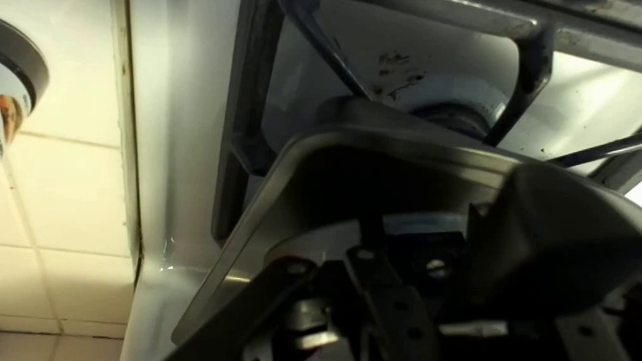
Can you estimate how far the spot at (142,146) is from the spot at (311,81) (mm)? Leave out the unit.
102

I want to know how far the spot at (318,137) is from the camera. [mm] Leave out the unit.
156

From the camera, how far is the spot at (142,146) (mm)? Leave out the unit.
264

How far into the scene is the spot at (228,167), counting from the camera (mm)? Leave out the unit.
279

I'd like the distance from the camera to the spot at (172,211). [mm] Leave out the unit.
316

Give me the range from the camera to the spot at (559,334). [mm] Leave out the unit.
86

